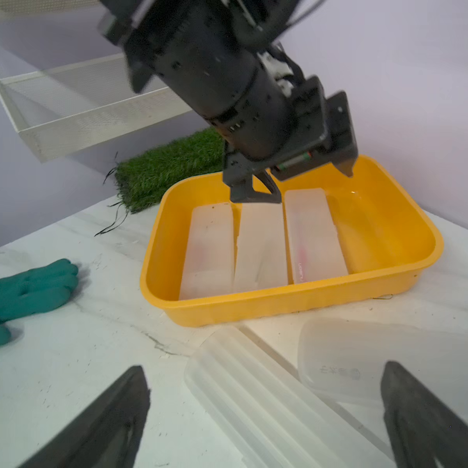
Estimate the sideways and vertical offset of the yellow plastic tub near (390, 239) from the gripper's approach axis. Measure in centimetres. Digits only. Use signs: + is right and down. (18.9, 9.7)
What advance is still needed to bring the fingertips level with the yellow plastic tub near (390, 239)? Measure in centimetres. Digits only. 27.7
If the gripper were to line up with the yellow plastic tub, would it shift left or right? right
